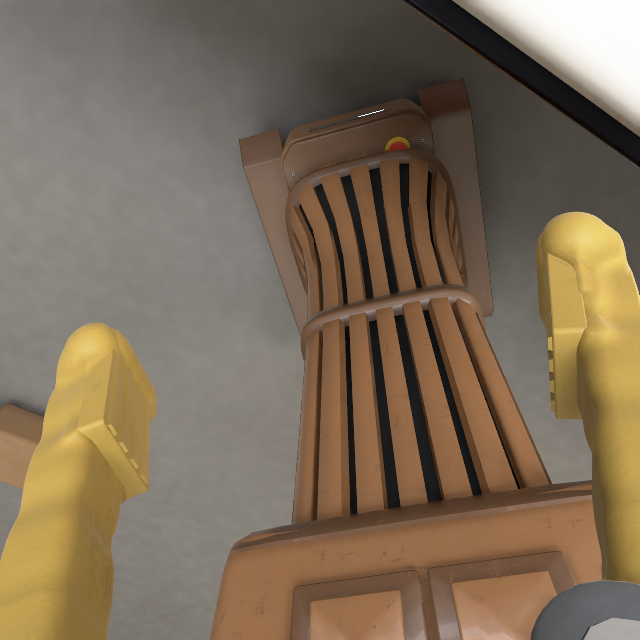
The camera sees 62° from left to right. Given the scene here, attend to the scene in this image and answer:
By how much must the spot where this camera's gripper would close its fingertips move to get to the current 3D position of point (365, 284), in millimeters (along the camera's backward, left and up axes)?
(-700, -69, 55)

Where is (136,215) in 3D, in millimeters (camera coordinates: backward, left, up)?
(-1285, 442, 252)

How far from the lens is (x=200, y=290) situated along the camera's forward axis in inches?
54.84

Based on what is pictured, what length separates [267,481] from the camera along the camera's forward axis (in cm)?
178.4

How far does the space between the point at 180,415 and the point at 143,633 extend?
1327mm

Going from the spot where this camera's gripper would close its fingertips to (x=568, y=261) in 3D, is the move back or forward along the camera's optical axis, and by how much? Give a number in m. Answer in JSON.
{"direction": "back", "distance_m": 0.028}

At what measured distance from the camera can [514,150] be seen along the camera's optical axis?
1.184 meters

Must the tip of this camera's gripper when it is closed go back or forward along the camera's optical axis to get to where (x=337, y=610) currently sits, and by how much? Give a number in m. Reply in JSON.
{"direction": "forward", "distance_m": 0.231}

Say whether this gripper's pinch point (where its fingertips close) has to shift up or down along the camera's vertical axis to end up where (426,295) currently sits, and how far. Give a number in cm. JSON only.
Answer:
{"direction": "up", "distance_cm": 3.2}

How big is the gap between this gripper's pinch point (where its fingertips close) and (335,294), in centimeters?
66.3

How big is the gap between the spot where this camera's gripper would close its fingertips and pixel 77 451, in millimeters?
64

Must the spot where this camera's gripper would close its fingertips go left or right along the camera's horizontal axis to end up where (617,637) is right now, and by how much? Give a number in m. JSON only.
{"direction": "right", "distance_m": 0.026}

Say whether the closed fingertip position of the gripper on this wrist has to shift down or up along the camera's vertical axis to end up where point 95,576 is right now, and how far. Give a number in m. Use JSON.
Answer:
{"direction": "down", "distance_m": 0.043}

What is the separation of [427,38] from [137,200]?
0.733 metres

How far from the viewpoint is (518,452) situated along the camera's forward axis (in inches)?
18.85

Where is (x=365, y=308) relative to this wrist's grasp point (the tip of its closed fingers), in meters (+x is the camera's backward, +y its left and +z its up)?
(-0.593, -0.060, 0.015)

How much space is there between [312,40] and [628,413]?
115.6 centimetres

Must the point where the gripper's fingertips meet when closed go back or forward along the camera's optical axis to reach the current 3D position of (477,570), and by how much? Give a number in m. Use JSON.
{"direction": "forward", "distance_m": 0.231}

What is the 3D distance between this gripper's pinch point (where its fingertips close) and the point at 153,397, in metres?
0.051

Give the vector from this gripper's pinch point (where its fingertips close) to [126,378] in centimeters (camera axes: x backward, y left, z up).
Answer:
(0.7, 4.9, -1.5)
